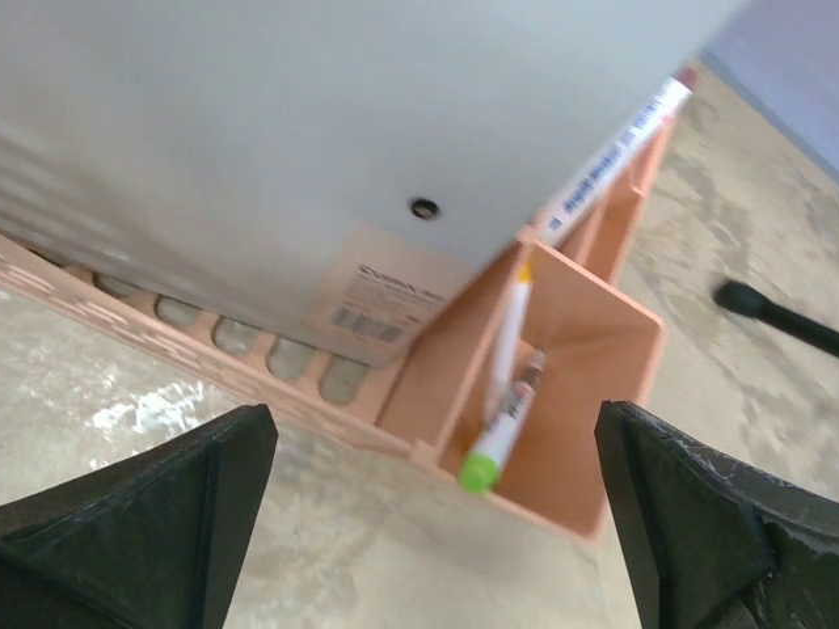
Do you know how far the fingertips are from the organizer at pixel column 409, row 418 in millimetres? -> 58
